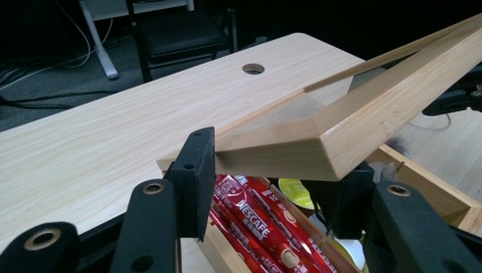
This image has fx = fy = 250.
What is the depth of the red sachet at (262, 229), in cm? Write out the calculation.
Actual size ~ 1.9 cm
Endpoints: (255, 236), (272, 221)
Apparent size = sqrt((272 - 255)**2 + (236 - 221)**2) = 23 px
Distance = focal length * actual size / apparent size = 250 * 1.9 / 23 = 20.7 cm
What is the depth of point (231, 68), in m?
0.55
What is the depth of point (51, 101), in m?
1.44
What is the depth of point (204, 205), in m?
0.08
